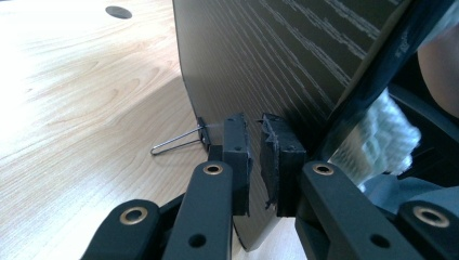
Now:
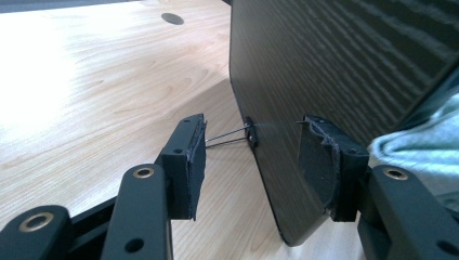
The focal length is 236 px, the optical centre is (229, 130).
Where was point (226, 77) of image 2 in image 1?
[179, 75]
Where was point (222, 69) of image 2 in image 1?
[175, 66]
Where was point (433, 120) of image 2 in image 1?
moved
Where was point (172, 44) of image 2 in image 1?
[118, 42]
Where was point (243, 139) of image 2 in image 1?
[196, 141]
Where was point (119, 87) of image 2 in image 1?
[53, 94]
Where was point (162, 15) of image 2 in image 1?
[107, 9]
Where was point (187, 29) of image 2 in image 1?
[136, 24]
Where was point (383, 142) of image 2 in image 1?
moved
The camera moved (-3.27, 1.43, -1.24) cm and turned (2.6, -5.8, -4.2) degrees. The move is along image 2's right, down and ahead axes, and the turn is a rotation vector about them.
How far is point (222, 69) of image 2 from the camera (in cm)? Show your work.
Match in image 1: (175, 66)
Lens distortion: small
Without the rotation = (175, 66) rotated by (-2.6, 5.8, 4.2) degrees = (204, 76)
Disparity in x = 204 - 222 = -18 px
Pixels from centre = 204 - 229 = -25 px
Depth = (focal length × move right - pixels from centre × move ahead) / disparity = (236 × (-3.27) - (-25) × (-1.24)) / (-18) = (-771.72 - 31) / (-18) = -802.72 / (-18) = 44.6 cm
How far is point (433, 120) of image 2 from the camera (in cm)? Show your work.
Match in image 1: it moved, so can't triangulate
Depth ≈ 9.1 cm
